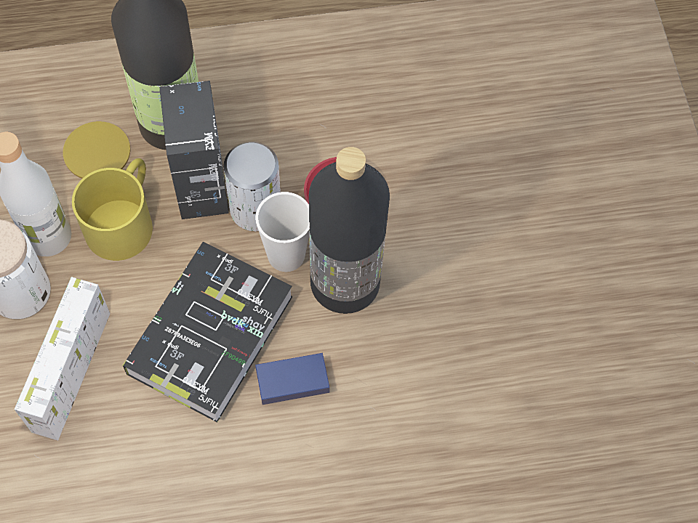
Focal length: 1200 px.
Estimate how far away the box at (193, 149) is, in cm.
138.1
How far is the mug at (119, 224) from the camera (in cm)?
148.4
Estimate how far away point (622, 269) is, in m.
1.531
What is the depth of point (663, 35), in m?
1.683
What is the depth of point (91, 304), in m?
1.403
